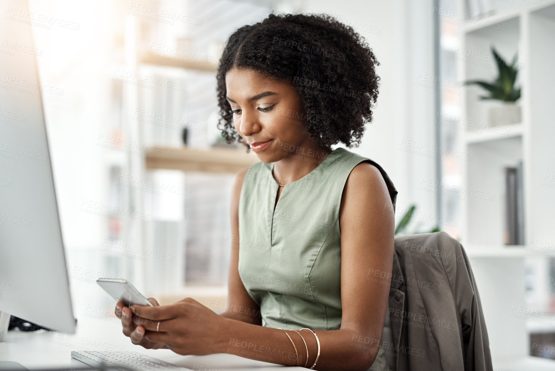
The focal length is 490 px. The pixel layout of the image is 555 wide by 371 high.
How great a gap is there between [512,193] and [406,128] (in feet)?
2.82

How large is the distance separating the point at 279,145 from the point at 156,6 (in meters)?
2.14

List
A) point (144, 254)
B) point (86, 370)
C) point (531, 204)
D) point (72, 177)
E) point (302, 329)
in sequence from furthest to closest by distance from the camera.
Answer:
point (72, 177) → point (144, 254) → point (531, 204) → point (302, 329) → point (86, 370)

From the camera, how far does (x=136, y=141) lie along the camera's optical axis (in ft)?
7.60

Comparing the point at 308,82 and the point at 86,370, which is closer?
the point at 86,370

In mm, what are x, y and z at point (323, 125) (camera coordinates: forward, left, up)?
(1111, -103, 136)

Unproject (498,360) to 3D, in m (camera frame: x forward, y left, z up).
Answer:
(1.74, -0.78, -0.61)

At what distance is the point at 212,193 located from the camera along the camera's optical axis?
3.15 m

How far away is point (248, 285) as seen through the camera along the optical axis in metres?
1.15

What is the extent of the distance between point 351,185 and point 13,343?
0.74 meters

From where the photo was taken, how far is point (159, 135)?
9.09 feet

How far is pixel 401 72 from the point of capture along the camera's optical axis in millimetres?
2486

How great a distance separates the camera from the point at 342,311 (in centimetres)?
96

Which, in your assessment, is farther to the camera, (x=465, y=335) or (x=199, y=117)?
(x=199, y=117)

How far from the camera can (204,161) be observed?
2.51 metres

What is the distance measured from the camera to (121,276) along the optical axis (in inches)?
104

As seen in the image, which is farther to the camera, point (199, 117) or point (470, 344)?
point (199, 117)

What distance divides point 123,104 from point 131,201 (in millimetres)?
739

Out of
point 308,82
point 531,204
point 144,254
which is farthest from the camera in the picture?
point 144,254

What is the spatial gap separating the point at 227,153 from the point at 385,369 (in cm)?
166

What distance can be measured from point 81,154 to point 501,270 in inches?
93.2

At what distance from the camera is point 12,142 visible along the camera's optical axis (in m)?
0.62

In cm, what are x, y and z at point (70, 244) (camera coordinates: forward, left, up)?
(289, 121, -34)
